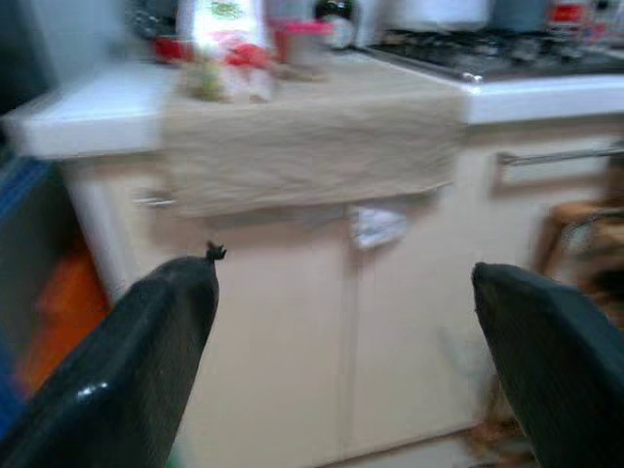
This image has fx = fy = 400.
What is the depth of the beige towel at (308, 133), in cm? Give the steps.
Real span ≈ 32.4 cm
Edges: (161, 153), (460, 114)
Span in the image = √((460 - 161)² + (153 - 114)²) = 302 px
Distance from the camera = focal length · real span / span in the image = 400 · 32.4 / 302 = 42.9 cm
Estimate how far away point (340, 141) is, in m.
0.419
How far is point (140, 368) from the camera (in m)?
0.061
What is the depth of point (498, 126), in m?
0.484
